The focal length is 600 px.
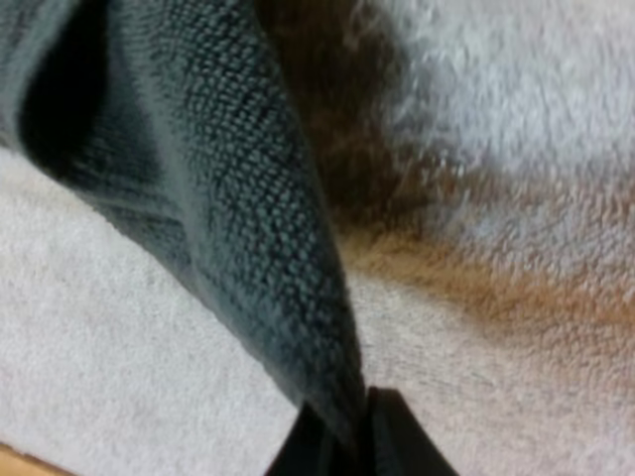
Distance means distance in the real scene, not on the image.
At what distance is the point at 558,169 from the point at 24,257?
0.213m

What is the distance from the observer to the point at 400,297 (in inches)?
7.00

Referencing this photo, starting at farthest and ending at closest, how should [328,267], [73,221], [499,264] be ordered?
1. [73,221]
2. [499,264]
3. [328,267]

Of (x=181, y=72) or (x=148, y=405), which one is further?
(x=148, y=405)

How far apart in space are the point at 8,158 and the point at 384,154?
15.6 cm

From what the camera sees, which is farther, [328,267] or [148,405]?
[148,405]

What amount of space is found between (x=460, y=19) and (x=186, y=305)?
0.138 m

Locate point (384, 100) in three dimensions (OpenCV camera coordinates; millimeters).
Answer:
(15, -38, 155)

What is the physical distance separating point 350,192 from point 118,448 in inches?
7.12

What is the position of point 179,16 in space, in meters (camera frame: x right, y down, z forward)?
(-0.035, -0.056, 0.147)

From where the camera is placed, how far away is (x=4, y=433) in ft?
1.045

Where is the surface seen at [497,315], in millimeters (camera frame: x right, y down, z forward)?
(47, 19, 165)

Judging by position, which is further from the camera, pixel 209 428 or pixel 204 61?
pixel 209 428

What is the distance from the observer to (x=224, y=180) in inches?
5.00

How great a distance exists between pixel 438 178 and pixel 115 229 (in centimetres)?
12.5

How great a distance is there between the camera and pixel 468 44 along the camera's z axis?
13.9 cm

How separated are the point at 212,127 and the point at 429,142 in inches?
2.16

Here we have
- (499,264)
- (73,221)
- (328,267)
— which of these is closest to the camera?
(328,267)

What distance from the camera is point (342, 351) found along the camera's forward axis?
10.4 centimetres

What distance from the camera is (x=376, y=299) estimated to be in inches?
7.16

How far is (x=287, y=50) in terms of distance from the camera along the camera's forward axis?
0.162m

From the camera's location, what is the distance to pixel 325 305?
10.9 cm

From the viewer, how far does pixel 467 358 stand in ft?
0.575
